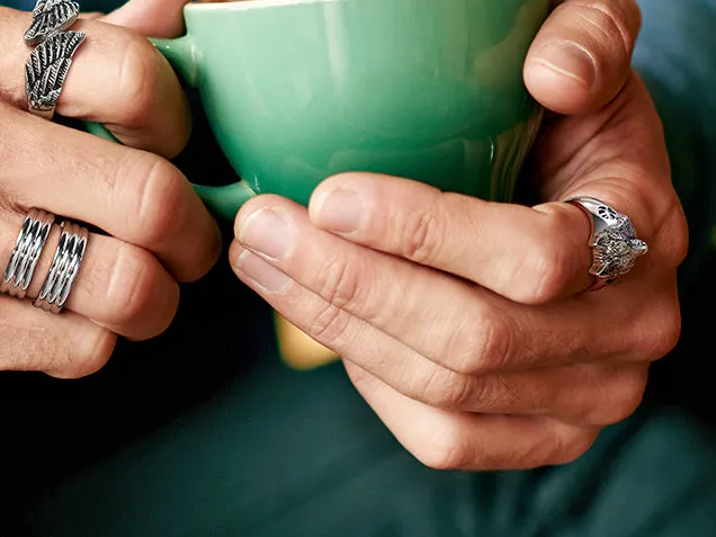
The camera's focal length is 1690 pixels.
Q1. What is the Euclidean distance between the oxidized silver ring near (609,241) and the green ceramic cup near (368,77)?
1: 17.0 cm 2: 33.2 cm 3: 8.7 cm 4: 64.8 cm
A1. 3

Q2. From this vantage point, how far off is the green ceramic cup near (368,77)?
1: 42.1 cm 2: 85.6 cm 3: 20.7 cm 4: 10.2 cm
A2. 1

